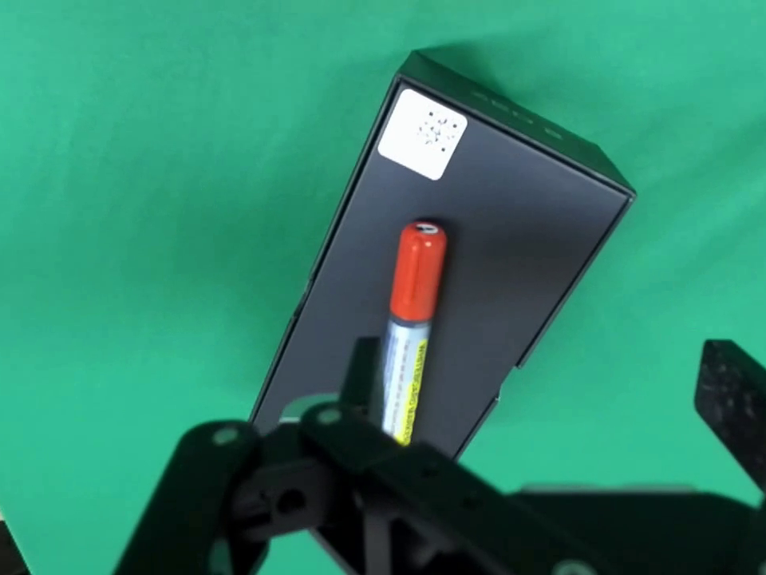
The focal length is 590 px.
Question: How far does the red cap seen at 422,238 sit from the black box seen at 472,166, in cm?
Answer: 3.3 centimetres.

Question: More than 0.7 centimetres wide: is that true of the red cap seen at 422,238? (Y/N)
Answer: Y.

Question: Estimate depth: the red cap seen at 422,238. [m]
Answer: 0.221 metres.

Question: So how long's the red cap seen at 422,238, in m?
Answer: 0.041 metres.

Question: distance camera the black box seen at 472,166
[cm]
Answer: 21.7 centimetres.

